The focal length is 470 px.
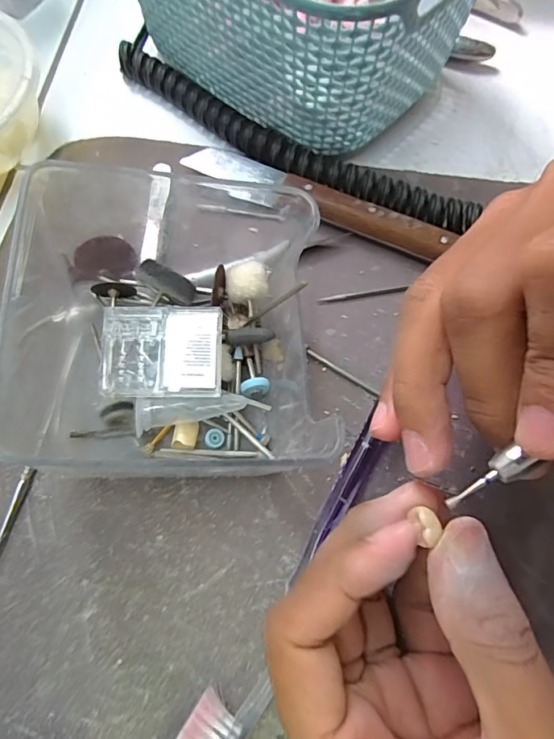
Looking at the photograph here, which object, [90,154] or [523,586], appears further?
[90,154]

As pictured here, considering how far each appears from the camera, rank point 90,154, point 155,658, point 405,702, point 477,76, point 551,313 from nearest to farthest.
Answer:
point 551,313
point 405,702
point 155,658
point 90,154
point 477,76

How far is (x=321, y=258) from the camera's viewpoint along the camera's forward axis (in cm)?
22.5

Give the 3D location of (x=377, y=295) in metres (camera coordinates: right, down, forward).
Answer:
(0.044, -0.034, 0.218)

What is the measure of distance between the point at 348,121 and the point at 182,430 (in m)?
0.16

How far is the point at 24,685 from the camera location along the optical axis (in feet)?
0.52

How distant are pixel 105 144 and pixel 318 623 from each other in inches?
9.62

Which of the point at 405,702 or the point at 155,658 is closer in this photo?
the point at 405,702

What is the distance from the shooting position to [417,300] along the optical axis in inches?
5.38

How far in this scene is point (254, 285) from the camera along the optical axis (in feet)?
0.61

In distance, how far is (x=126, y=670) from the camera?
0.533ft

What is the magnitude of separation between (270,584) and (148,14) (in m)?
0.28

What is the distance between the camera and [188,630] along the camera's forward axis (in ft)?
0.55

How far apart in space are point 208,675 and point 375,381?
0.13 meters

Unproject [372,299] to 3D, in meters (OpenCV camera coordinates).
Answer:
(0.042, -0.032, 0.217)

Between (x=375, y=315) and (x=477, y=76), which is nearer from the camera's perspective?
(x=375, y=315)

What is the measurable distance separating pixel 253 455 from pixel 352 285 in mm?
92

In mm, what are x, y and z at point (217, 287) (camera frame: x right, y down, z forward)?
(-26, -34, 192)

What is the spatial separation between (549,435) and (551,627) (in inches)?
4.04

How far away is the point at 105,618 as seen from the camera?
0.17m

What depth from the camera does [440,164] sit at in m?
0.25

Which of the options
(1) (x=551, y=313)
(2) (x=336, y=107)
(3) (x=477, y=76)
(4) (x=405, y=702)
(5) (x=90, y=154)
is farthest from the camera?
(3) (x=477, y=76)

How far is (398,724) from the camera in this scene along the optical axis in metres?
0.14
